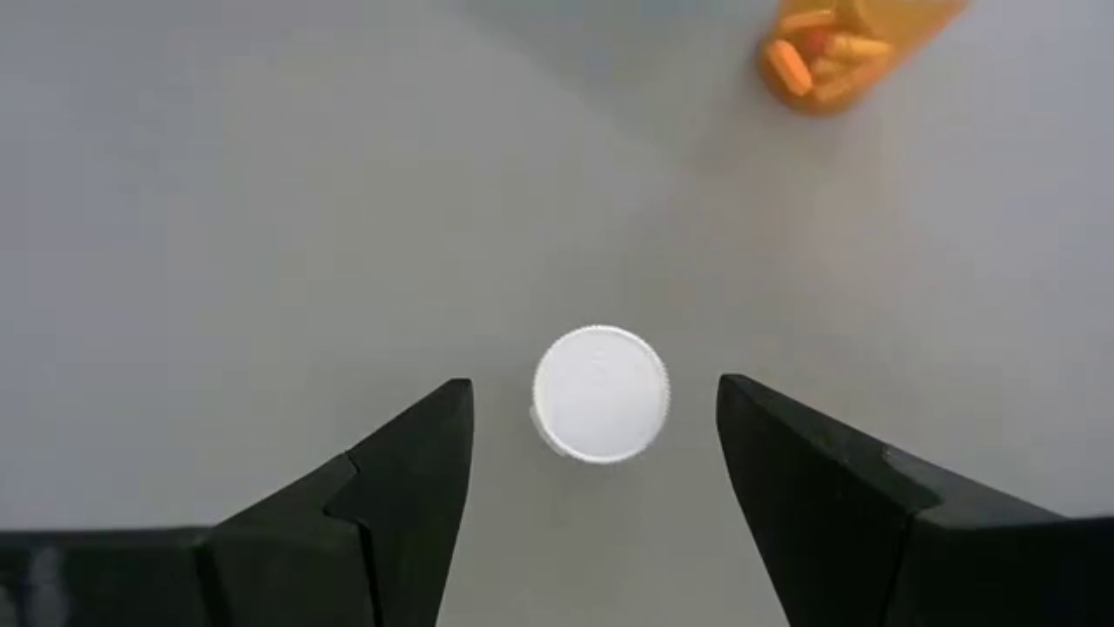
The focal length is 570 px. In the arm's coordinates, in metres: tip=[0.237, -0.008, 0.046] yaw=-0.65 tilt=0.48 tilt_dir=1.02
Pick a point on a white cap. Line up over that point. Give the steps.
White cap: at (599, 396)
Where the gripper would land: (609, 406)
Gap right in the picture ≈ -0.002 m
Gap up in the picture ≈ 0.002 m
Picture right, in the arm's axes = (cos(yaw), sin(yaw)) = (cos(-0.65), sin(-0.65)) = (0.796, -0.605)
Picture up, in the arm's axes = (-sin(yaw), cos(yaw)) = (0.605, 0.796)
Move = gap right × picture right + gap up × picture up = -0.002 × (0.796, -0.605) + 0.002 × (0.605, 0.796) = (0.000, 0.003) m
Goal = tip + move = (0.237, -0.008) + (0.000, 0.003) = (0.237, -0.005) m
Distance to move = √(0.000² + 0.003²) = 0.003 m
Already lined up (within 0.02 m)? 0.003 < 0.02, so yes
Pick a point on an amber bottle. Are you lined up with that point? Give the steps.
Amber bottle: at (836, 42)
Where the gripper would land: (609, 406)
Gap right in the picture ≈ 0.068 m
Gap up in the picture ≈ 0.102 m
Picture right, in the arm's axes = (cos(yaw), sin(yaw)) = (cos(-0.65), sin(-0.65)) = (0.796, -0.605)
Picture up, in the arm's axes = (-sin(yaw), cos(yaw)) = (0.605, 0.796)
Move = gap right × picture right + gap up × picture up = 0.068 × (0.796, -0.605) + 0.102 × (0.605, 0.796) = (0.116, 0.040) m
Goal = tip + move = (0.237, -0.008) + (0.116, 0.040) = (0.353, 0.032) m
Distance to move = √(0.116² + 0.040²) = 0.123 m
Lined up (within 0.02 m)? 0.123 ≥ 0.02, so no
